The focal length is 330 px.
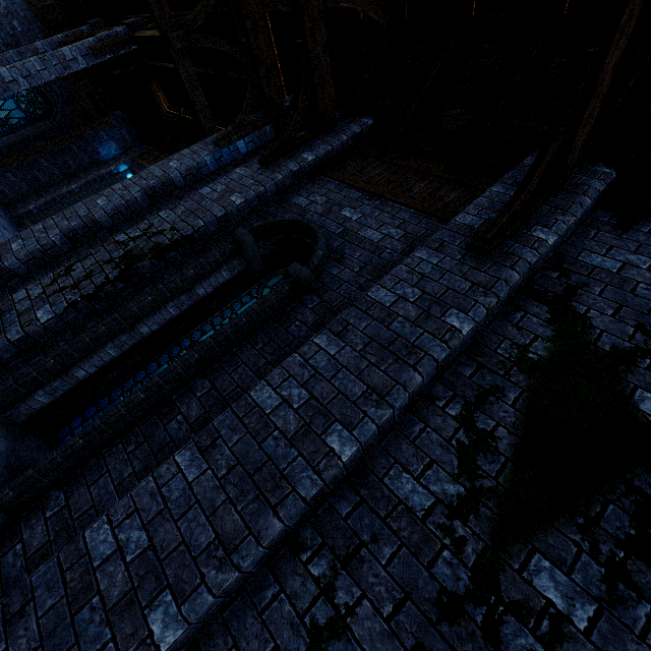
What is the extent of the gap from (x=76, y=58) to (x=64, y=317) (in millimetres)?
9655

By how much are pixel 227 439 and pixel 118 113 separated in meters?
20.2

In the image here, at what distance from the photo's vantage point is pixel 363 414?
99.4 inches

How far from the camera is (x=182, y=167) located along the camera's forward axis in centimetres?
617

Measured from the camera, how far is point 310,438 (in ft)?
8.14

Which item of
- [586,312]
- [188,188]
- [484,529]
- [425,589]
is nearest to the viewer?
[425,589]

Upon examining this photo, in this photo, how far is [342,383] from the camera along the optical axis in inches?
107

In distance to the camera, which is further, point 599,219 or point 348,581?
point 599,219

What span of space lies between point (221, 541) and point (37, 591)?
128cm

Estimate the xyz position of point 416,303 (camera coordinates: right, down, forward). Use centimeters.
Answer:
(87, -21, 311)

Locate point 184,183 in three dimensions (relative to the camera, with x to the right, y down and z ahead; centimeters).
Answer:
(-272, -274, 629)

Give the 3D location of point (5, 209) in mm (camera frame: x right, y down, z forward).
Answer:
(-15625, -5689, 15898)

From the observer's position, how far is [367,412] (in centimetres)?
253

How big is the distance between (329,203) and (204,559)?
4.52m

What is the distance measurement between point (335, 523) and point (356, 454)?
50 cm

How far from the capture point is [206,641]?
6.83 ft

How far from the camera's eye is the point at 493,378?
282 centimetres

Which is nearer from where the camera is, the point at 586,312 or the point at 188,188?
the point at 586,312

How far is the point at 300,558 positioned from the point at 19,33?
2096 centimetres

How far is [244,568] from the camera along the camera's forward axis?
2.10 m

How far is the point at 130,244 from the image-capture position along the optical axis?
474 cm

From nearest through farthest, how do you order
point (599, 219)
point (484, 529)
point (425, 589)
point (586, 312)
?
point (425, 589), point (484, 529), point (586, 312), point (599, 219)

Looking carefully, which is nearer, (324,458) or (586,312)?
(324,458)
